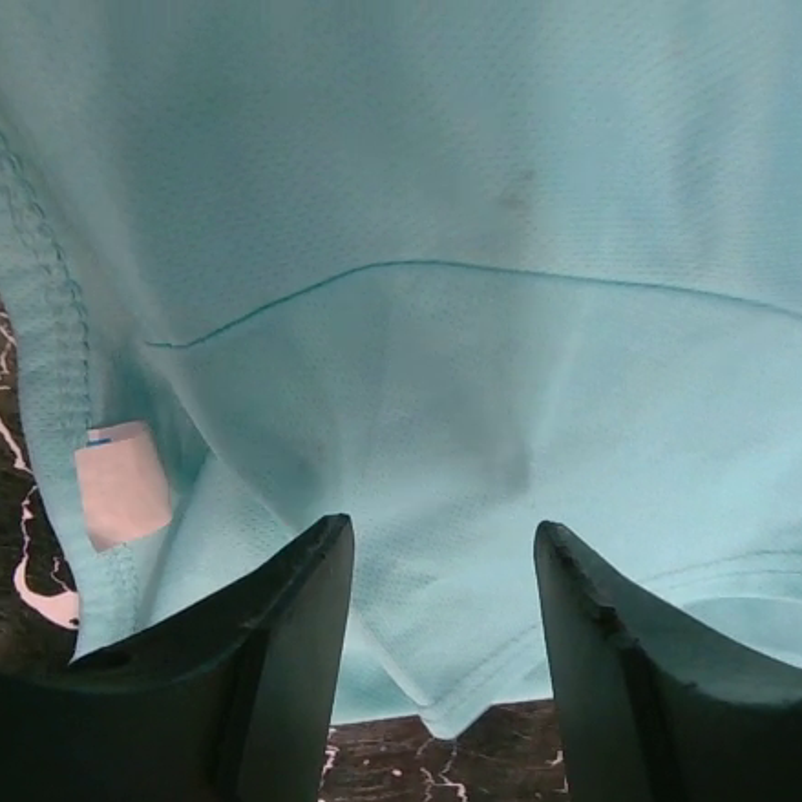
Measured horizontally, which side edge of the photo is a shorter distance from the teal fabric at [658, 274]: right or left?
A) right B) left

A)

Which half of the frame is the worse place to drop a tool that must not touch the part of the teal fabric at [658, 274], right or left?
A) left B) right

B)

